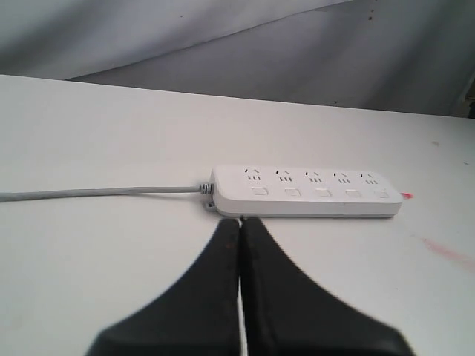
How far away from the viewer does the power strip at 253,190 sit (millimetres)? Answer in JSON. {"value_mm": 417}
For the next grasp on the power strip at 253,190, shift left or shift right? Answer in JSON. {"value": "right"}
